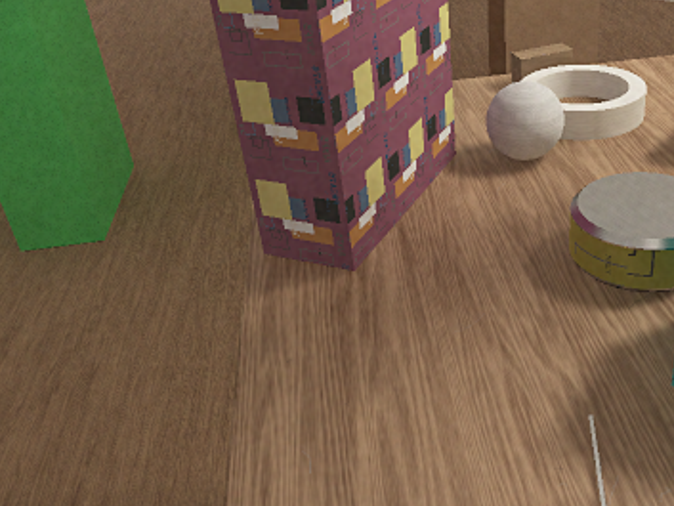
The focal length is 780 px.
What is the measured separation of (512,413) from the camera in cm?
35.3

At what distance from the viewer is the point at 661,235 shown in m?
0.396

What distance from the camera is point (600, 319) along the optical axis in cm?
40.0

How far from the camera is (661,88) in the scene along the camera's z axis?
25.50 inches

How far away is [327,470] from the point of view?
342 millimetres
